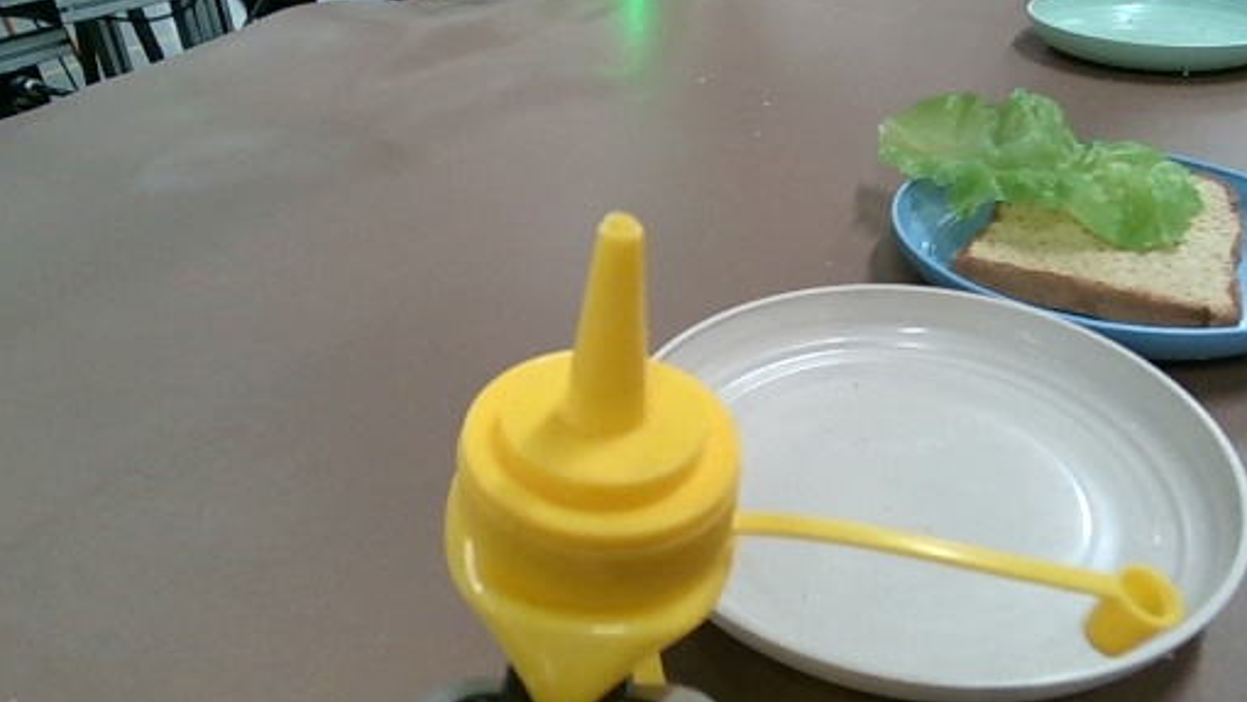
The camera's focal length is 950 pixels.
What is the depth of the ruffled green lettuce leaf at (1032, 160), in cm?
47.1
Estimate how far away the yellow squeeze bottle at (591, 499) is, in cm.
13.3
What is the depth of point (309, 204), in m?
0.560
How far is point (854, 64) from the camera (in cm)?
75.0
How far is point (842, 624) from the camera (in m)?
0.267
